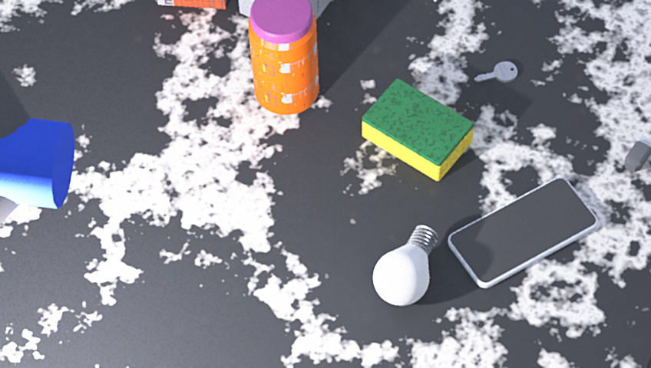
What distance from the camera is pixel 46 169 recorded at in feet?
5.17

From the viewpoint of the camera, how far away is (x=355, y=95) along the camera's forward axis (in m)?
2.08

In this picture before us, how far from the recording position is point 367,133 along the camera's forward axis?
203.4 cm

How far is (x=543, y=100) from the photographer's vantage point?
2.07 metres

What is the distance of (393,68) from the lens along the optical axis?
6.869 feet

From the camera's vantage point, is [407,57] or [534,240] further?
[407,57]

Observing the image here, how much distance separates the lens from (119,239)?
6.513 ft

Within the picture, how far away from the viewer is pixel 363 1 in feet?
7.03

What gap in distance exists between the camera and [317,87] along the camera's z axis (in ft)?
6.75

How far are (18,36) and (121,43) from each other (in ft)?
0.38

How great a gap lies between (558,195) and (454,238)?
120 mm

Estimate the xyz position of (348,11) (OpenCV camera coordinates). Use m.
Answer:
(0.026, -0.191, 2.137)

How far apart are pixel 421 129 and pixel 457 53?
135 mm

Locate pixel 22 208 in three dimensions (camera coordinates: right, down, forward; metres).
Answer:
(-0.315, 0.025, 2.008)

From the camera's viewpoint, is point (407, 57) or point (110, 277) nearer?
point (110, 277)

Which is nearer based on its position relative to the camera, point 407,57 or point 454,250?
point 454,250

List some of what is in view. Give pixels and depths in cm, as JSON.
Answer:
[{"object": "jar", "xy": [284, 54], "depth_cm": 196.5}, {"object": "phone", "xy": [522, 231], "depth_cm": 197.0}]

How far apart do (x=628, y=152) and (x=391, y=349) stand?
33.4 centimetres
